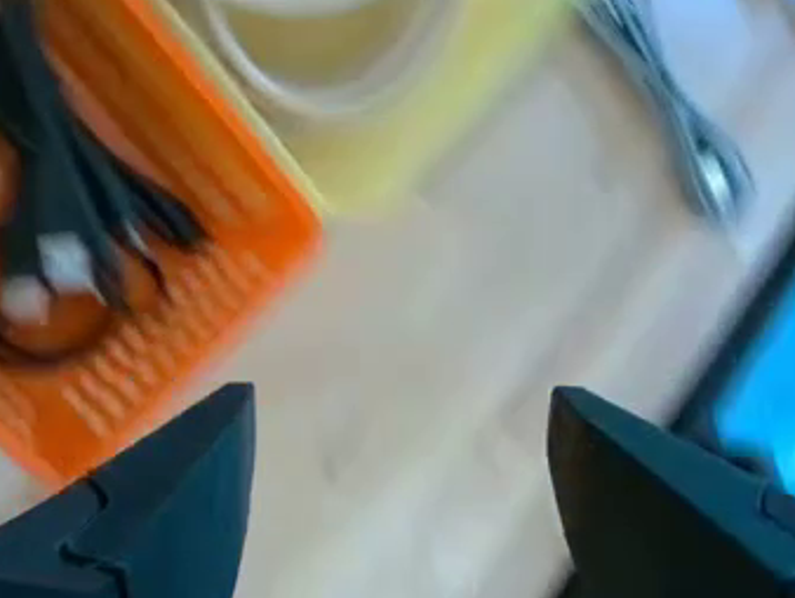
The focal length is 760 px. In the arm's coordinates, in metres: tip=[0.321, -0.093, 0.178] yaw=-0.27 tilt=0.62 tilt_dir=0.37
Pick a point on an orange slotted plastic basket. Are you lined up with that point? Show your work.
Orange slotted plastic basket: pixel (50, 361)
Spot straight below the gripper: (129, 349)
Gap right in the picture ≈ -0.021 m
Gap up in the picture ≈ -0.005 m
Picture right, in the arm's axes = (cos(yaw), sin(yaw)) = (cos(-0.27), sin(-0.27)) = (0.964, -0.267)
Picture up, in the arm's axes = (-sin(yaw), cos(yaw)) = (0.267, 0.964)
Move = gap right · picture right + gap up · picture up = -0.021 · (0.964, -0.267) + (-0.005) · (0.267, 0.964) = (-0.022, 0.001) m
New position = tip + move = (0.321, -0.093) + (-0.022, 0.001) = (0.299, -0.092) m
Length of the move = √((-0.022)² + 0.001²) = 0.022 m
Lined up (within 0.02 m)? 0.022 ≥ 0.02, so no
